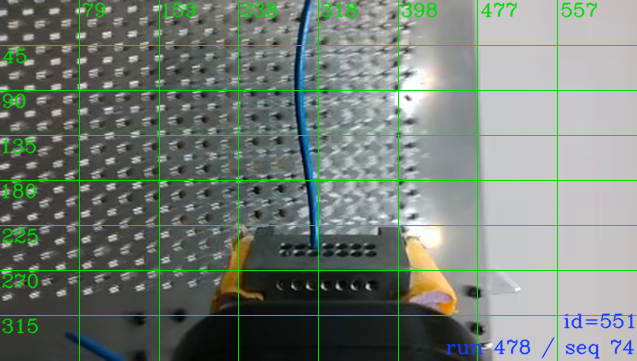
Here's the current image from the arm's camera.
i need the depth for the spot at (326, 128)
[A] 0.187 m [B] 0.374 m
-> B
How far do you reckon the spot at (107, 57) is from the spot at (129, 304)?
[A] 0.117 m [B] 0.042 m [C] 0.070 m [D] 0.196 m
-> D
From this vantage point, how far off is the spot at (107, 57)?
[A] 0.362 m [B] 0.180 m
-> A
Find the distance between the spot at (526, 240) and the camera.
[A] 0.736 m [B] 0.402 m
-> B
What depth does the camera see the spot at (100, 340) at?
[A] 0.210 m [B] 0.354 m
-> B
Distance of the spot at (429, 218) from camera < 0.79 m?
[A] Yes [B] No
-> A
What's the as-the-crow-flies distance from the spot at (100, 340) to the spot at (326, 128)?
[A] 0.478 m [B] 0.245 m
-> B
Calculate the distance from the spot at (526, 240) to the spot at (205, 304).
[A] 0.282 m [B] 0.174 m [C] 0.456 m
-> A
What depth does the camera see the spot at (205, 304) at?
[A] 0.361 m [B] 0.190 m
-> A
